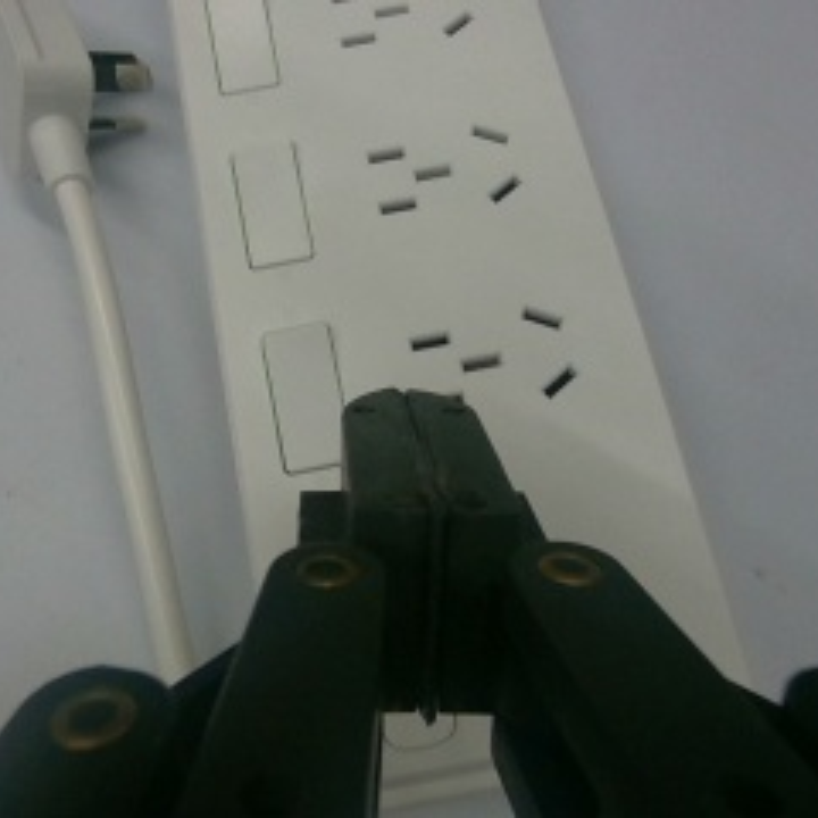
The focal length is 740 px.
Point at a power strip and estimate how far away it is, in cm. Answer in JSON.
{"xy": [414, 267], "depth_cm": 15.0}
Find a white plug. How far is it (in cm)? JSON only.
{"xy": [42, 73], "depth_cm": 15.7}
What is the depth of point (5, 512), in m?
0.167
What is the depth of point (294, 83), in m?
0.164
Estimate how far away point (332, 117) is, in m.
0.161
